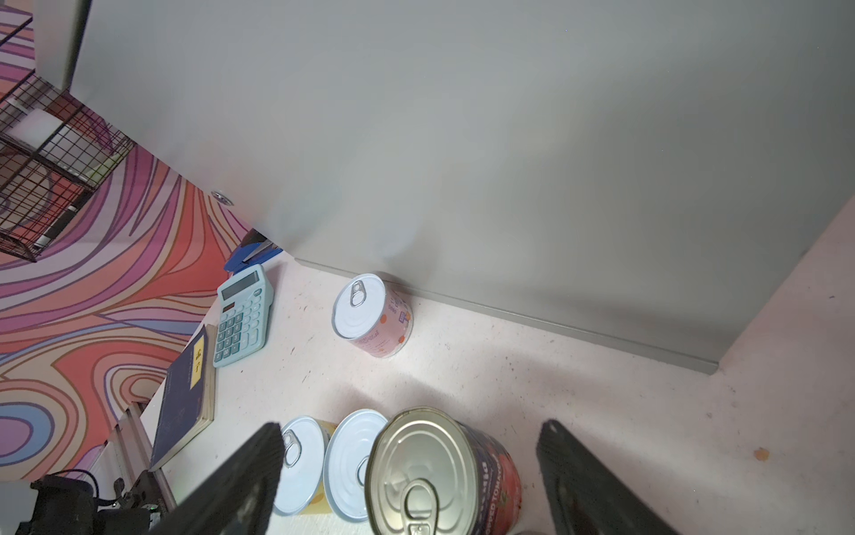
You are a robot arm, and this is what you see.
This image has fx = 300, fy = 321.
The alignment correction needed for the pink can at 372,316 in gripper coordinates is 36 millimetres left and 98 millimetres down.
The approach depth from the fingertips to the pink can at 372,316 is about 197 millimetres.
